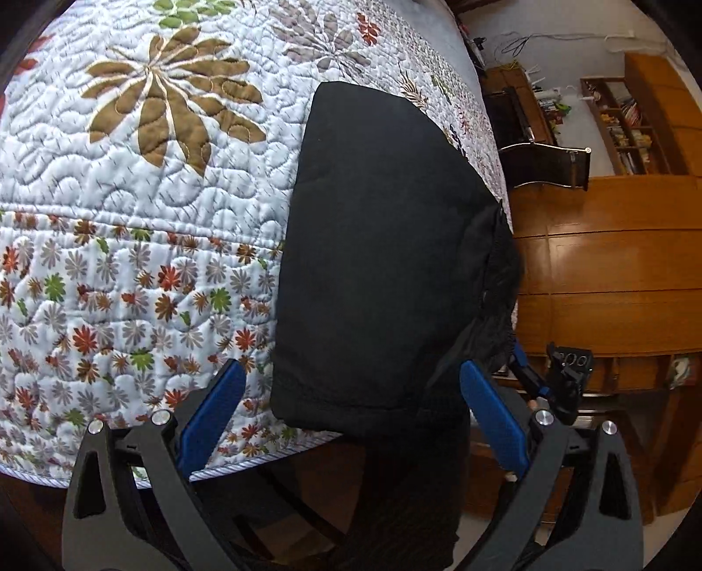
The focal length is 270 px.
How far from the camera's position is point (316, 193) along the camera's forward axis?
161mm

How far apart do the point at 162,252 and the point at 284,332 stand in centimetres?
8.2

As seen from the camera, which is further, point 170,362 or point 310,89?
point 310,89

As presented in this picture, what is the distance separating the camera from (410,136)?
169 millimetres

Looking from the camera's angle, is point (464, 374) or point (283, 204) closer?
point (464, 374)

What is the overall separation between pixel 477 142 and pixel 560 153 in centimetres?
101.1

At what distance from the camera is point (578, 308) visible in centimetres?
131.0

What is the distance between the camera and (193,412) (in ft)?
0.233

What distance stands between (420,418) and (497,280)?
0.554ft

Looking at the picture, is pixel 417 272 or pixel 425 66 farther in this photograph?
pixel 425 66

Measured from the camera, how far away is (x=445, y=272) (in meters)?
0.171

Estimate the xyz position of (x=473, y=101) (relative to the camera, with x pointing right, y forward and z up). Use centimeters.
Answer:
(35.9, 60.8, 56.1)

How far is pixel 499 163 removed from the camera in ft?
2.355

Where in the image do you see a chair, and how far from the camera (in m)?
[549,163], 1.152 m

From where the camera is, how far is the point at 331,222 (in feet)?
0.506

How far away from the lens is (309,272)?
0.500 feet

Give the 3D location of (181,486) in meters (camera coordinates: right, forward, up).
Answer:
(-0.039, 0.040, -0.045)

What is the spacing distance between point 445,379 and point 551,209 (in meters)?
1.833
